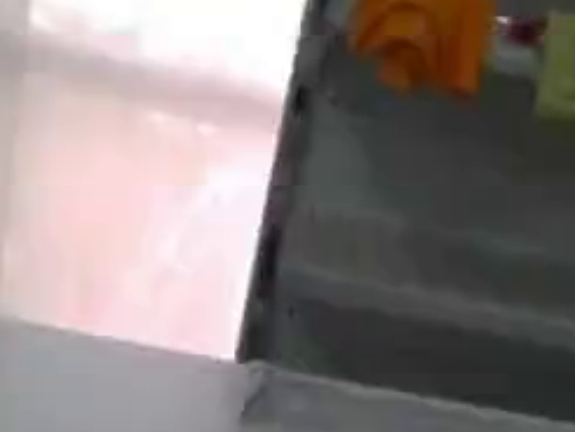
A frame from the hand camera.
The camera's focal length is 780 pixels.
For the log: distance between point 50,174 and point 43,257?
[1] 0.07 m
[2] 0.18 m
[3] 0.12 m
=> [2] 0.18 m
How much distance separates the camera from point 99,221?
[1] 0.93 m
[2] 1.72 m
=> [2] 1.72 m
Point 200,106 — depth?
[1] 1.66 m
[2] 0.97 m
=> [1] 1.66 m
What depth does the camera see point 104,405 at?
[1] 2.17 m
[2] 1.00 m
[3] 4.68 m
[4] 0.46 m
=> [4] 0.46 m
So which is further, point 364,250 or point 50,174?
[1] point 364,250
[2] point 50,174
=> [2] point 50,174
